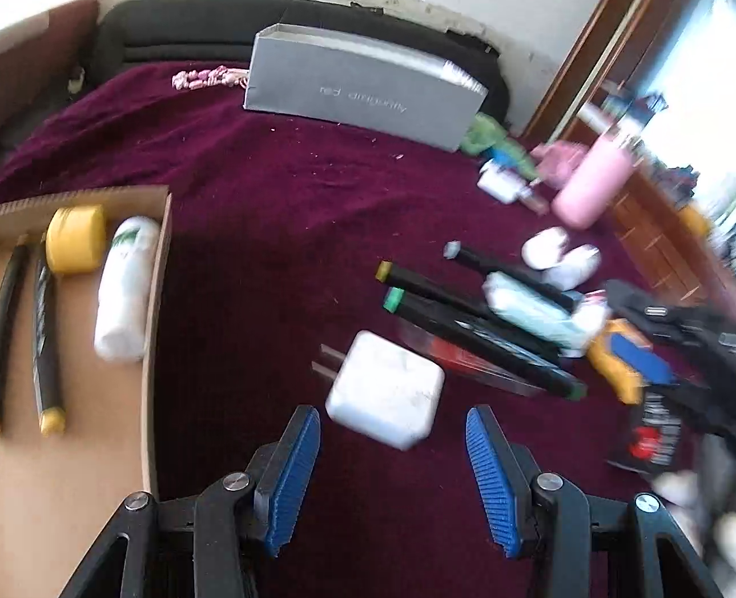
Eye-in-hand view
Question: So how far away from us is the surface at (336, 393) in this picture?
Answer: approximately 16.0 centimeters

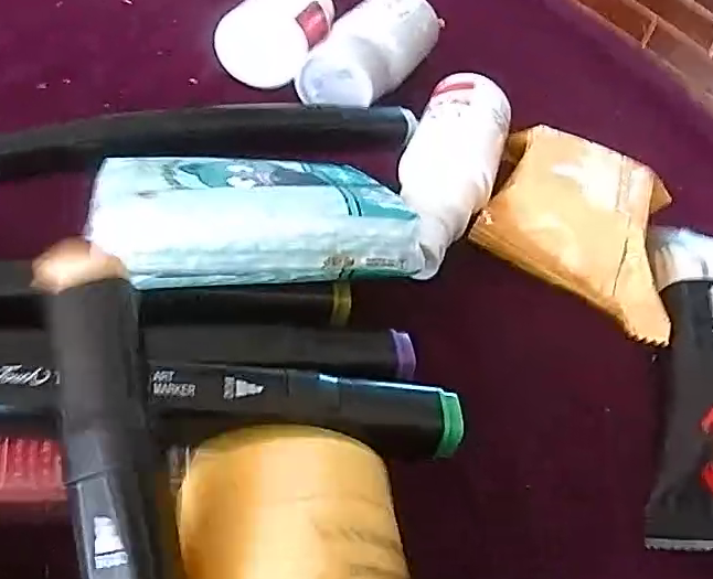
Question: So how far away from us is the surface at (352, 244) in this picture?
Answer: approximately 15.6 centimeters

